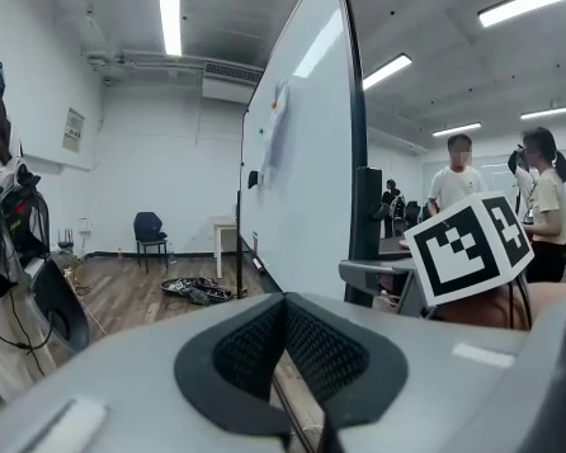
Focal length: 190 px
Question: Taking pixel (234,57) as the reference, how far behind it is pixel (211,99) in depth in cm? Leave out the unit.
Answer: 51

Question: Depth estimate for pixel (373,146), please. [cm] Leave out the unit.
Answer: 415

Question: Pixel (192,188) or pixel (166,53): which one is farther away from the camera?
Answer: pixel (192,188)

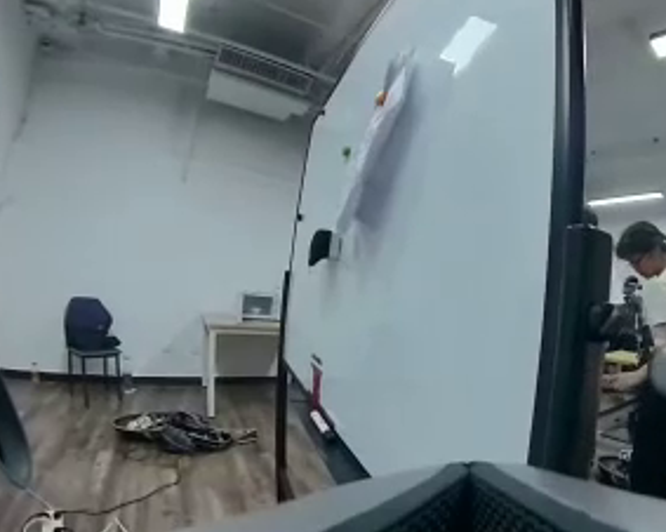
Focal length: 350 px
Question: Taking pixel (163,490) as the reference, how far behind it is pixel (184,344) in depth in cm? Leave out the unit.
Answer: 194

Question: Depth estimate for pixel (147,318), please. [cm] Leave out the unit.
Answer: 345

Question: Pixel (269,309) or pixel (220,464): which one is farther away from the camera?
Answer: pixel (269,309)

